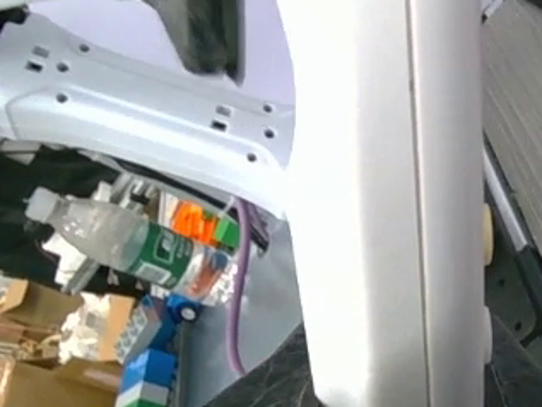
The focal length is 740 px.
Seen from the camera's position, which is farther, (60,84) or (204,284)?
(204,284)

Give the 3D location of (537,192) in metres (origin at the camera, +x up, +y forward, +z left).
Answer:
(0.009, 0.505, -0.190)

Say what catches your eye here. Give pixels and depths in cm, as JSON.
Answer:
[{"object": "remote", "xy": [380, 166], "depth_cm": 7.7}]

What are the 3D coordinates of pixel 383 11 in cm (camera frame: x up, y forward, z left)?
(1.9, 7.2, -1.1)

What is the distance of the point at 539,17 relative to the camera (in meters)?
0.593

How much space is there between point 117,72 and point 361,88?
1.296ft

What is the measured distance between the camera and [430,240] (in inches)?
3.07

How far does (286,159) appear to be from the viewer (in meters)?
0.442

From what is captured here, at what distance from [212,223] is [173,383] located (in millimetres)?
199

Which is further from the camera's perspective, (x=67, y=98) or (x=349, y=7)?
(x=67, y=98)

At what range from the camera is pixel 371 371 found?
0.272 feet

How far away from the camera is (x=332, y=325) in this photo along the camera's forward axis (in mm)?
86

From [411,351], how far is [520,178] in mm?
480

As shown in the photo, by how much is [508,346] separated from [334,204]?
4.8cm

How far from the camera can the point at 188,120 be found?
44.7 cm

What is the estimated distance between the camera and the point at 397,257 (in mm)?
79

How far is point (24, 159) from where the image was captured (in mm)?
843
